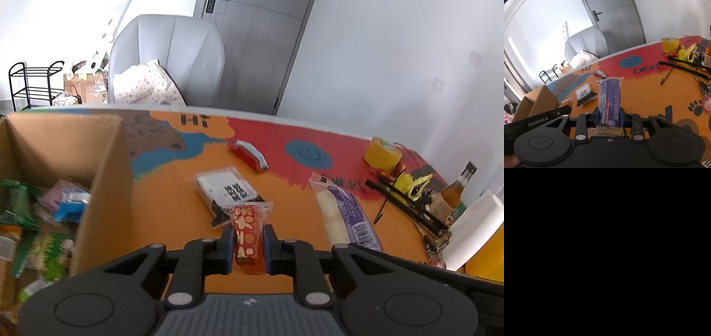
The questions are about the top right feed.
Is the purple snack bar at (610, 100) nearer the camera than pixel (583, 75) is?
Yes
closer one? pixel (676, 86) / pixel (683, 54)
Pixel (676, 86)
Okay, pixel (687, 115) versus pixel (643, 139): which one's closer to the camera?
Pixel (643, 139)
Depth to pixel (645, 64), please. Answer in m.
Around 0.322 m
